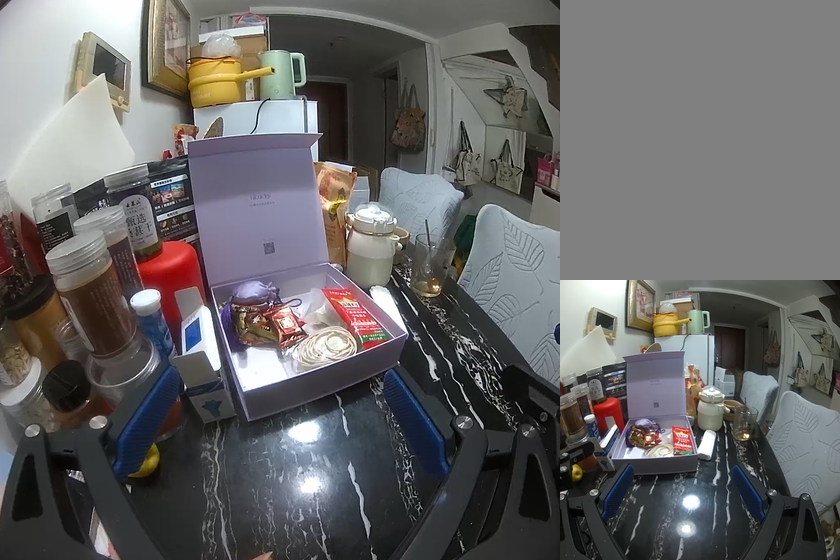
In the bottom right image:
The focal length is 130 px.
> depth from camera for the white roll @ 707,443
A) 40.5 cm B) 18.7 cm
A)
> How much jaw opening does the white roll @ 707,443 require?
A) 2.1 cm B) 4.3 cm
B)
